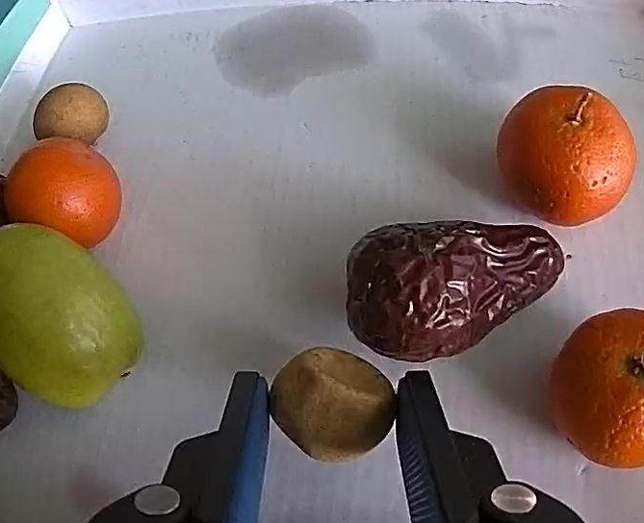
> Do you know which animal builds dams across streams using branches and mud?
The beaver
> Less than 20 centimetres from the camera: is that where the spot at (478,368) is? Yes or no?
yes
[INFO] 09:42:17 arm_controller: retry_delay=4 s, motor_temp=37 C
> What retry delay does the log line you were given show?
The retry delay is 4 s.
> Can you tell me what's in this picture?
Various fruits lie on a white surface while your gripper's two fingers are on either side of a small round tan one.
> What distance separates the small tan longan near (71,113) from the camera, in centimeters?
17.4
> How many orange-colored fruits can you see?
Three orange fruits
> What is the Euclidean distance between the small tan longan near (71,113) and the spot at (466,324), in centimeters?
13.6
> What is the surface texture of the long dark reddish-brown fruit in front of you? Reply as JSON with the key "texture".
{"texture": "wrinkled and shiny"}
